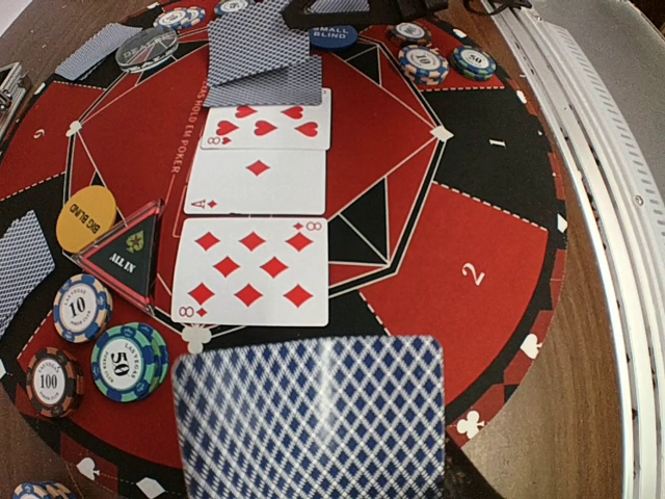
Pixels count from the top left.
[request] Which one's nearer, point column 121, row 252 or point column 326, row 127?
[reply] point column 121, row 252
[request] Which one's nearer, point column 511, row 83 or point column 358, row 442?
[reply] point column 358, row 442
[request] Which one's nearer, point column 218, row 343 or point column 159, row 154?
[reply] point column 218, row 343
